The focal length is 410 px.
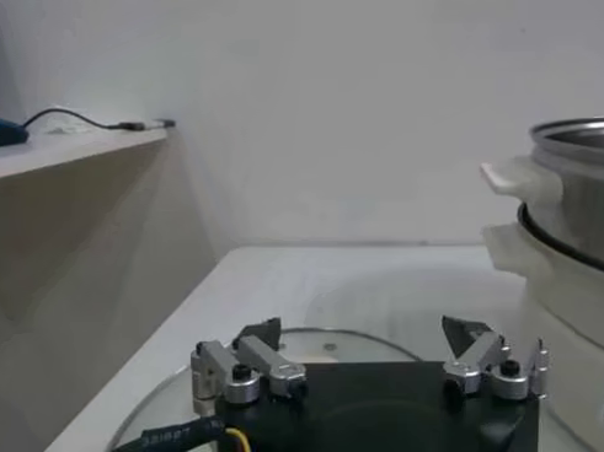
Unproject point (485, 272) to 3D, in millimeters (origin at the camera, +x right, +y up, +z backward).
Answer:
(263, -66, -555)

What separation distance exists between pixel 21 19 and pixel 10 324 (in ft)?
1.996

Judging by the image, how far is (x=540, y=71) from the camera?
550mm

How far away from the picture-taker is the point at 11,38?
71.1 centimetres

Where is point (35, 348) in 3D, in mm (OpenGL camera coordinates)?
(-573, -264, -924)

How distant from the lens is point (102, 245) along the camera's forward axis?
0.802 metres

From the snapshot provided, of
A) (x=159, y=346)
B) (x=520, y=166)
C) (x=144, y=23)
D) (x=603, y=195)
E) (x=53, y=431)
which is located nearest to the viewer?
(x=603, y=195)

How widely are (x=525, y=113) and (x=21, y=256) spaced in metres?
0.952

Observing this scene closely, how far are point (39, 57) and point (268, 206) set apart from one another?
447 millimetres

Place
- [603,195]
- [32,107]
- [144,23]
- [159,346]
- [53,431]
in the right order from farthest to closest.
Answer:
[53,431] → [32,107] → [144,23] → [159,346] → [603,195]

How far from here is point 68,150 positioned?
1.665 ft

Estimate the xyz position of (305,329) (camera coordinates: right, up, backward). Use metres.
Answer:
(0.005, -0.117, -0.456)

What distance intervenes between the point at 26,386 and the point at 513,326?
1.047m

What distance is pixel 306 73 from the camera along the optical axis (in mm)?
625

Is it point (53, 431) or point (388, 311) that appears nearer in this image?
point (388, 311)

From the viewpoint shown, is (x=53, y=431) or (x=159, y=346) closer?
(x=159, y=346)

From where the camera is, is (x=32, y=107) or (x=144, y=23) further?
(x=32, y=107)

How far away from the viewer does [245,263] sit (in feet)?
2.155

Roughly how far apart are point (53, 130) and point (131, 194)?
151 mm

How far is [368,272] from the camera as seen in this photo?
1.935 ft

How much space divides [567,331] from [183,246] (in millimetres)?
642

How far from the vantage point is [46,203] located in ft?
2.614

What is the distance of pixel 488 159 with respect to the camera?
1.987 feet
